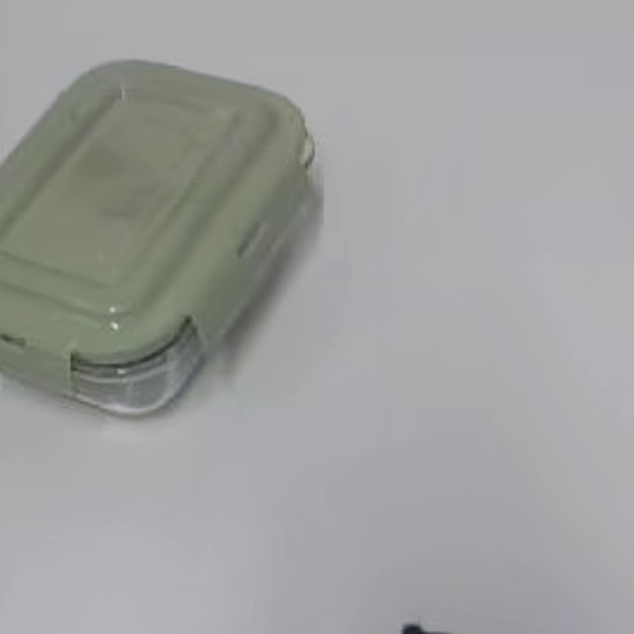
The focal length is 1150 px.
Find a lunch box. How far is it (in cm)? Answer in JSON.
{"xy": [120, 193], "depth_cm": 40.6}
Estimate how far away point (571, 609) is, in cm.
36.0
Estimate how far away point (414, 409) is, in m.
0.41
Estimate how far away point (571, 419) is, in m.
0.40
